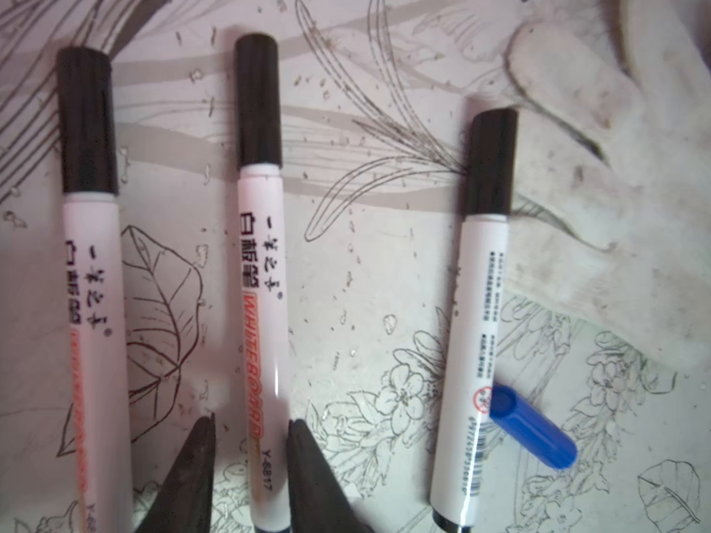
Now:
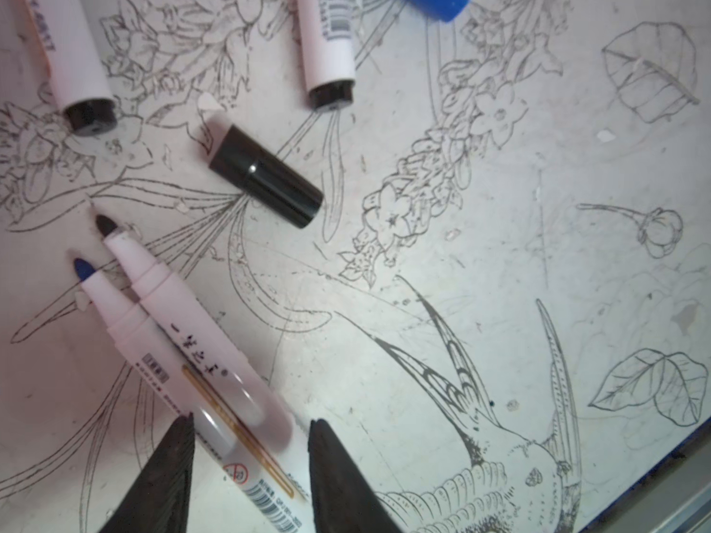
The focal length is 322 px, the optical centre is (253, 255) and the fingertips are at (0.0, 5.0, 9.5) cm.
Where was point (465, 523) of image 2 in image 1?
out of view
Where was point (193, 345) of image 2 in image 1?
out of view
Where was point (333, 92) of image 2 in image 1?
[457, 529]
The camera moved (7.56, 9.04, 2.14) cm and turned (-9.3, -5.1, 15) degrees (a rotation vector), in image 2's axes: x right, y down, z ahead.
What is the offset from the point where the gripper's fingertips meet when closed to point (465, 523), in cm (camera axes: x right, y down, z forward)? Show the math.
Same point in image 1: out of view, so can't triangulate
Depth by eye ≈ 13.9 cm
Right of the camera ≈ 9.3 cm
Down from the camera ≈ 10.9 cm
From the fingertips = (right, down, depth) − fingertips = (9.3, 10.9, 13.9) − (0.0, 5.0, 9.5) = (9.3, 5.9, 4.4) cm
Between the fingers? no
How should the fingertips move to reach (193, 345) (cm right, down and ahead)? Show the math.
Same point in image 1: out of view, so can't triangulate
Depth by eye ≈ 9.5 cm
Right of the camera ≈ -1.8 cm
Down from the camera ≈ 2.5 cm
From the fingertips = (right, down, depth) − fingertips = (-1.8, 2.5, 9.5) − (0.0, 5.0, 9.5) = (-1.8, -2.5, 0.0) cm
Between the fingers? no
